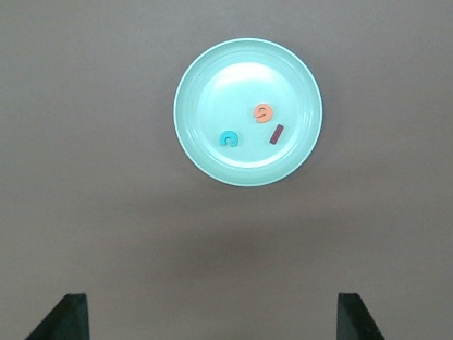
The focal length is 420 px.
**Question:** More than 35 centimeters wide: is that true of the plate @ column 248, row 100?
**Answer:** no

**Question:** Depth of the plate @ column 248, row 100 from the viewer?
**Answer:** about 57.8 centimeters

